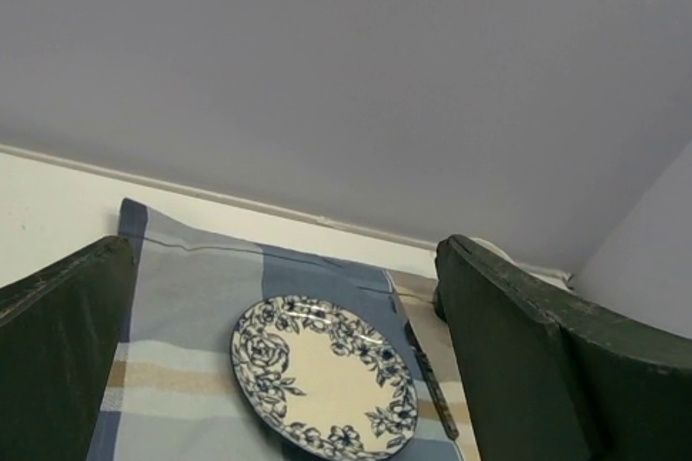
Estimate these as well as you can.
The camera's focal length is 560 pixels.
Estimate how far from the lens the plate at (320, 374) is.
The distance from the camera to the plate at (320, 374) is 60.2 centimeters.
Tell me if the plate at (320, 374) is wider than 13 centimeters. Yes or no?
Yes.
